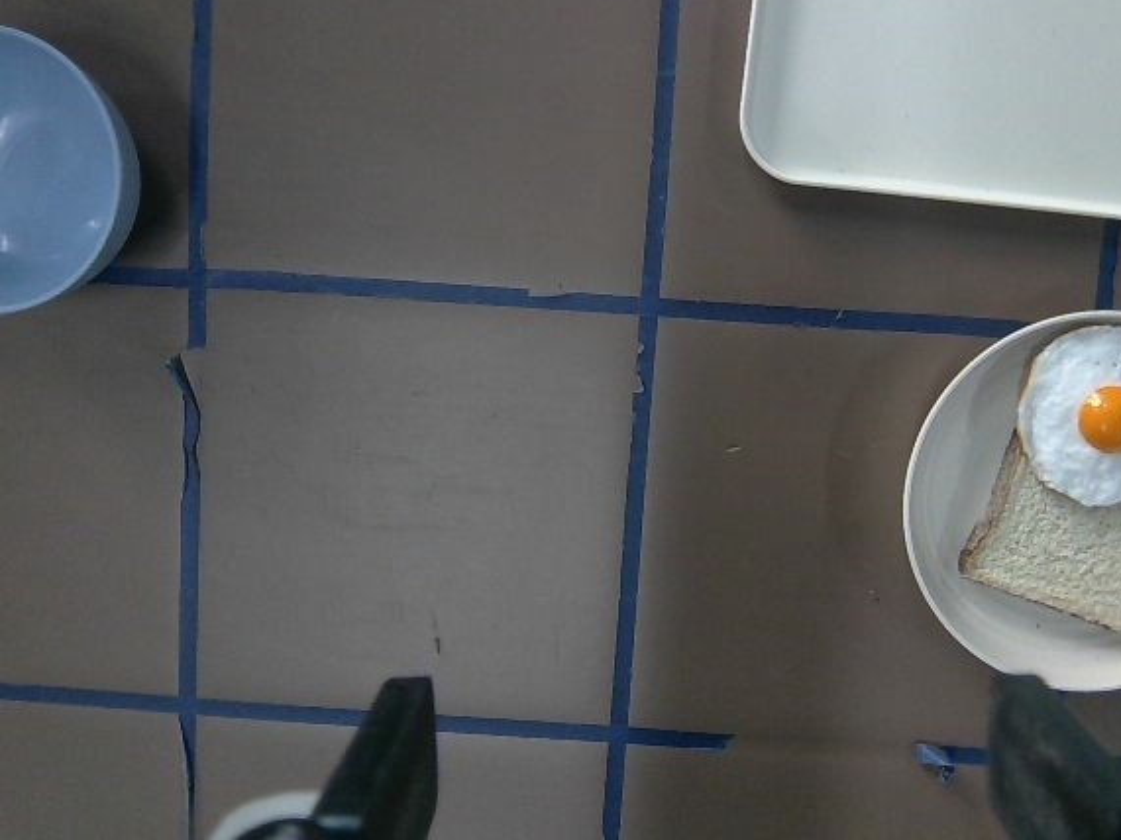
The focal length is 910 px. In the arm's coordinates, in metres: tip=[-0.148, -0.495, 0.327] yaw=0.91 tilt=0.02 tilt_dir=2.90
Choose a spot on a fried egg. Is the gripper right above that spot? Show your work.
Fried egg: at (1110, 399)
Where the gripper would land: (661, 424)
Error right in the picture ≈ 0.223 m
Error up in the picture ≈ 0.016 m
Picture right, in the arm's axes = (cos(yaw), sin(yaw)) = (cos(0.91), sin(0.91)) = (0.614, 0.790)
Picture up, in the arm's axes = (-sin(yaw), cos(yaw)) = (-0.790, 0.614)
Move = error right × picture right + error up × picture up = 0.223 × (0.614, 0.790) + 0.016 × (-0.790, 0.614) = (0.124, 0.186) m
Target = tip + move = (-0.148, -0.495) + (0.124, 0.186) = (-0.024, -0.309) m
Distance to move = √(0.124² + 0.186²) = 0.224 m
Lined up (within 0.02 m)? 0.224 ≥ 0.02, so no
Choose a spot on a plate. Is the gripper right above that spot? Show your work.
Plate: at (1017, 634)
Where the gripper would land: (661, 424)
Error right in the picture ≈ 0.190 m
Error up in the picture ≈ -0.113 m
Picture right, in the arm's axes = (cos(yaw), sin(yaw)) = (cos(0.91), sin(0.91)) = (0.614, 0.790)
Picture up, in the arm's axes = (-sin(yaw), cos(yaw)) = (-0.790, 0.614)
Move = error right × picture right + error up × picture up = 0.190 × (0.614, 0.790) + (-0.113) × (-0.790, 0.614) = (0.206, 0.081) m
Target = tip + move = (-0.148, -0.495) + (0.206, 0.081) = (0.058, -0.414) m
Distance to move = √(0.206² + 0.081²) = 0.221 m
Lined up (within 0.02 m)? 0.221 ≥ 0.02, so no
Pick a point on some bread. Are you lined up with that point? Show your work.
Bread: at (1096, 564)
Where the gripper would land: (661, 424)
Error right in the picture ≈ 0.226 m
Error up in the picture ≈ -0.073 m
Picture right, in the arm's axes = (cos(yaw), sin(yaw)) = (cos(0.91), sin(0.91)) = (0.614, 0.790)
Picture up, in the arm's axes = (-sin(yaw), cos(yaw)) = (-0.790, 0.614)
Move = error right × picture right + error up × picture up = 0.226 × (0.614, 0.790) + (-0.073) × (-0.790, 0.614) = (0.196, 0.134) m
Target = tip + move = (-0.148, -0.495) + (0.196, 0.134) = (0.048, -0.361) m
Distance to move = √(0.196² + 0.134²) = 0.237 m
Lined up (within 0.02 m)? 0.237 ≥ 0.02, so no
